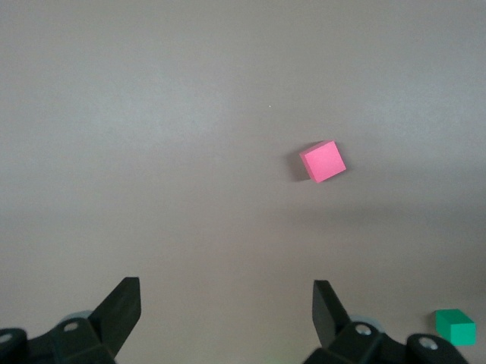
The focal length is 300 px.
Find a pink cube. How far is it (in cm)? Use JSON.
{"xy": [323, 161], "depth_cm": 54.3}
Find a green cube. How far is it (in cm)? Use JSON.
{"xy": [454, 326], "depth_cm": 60.0}
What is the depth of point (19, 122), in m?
0.611
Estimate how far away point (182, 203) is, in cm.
62.7
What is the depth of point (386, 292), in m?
0.644
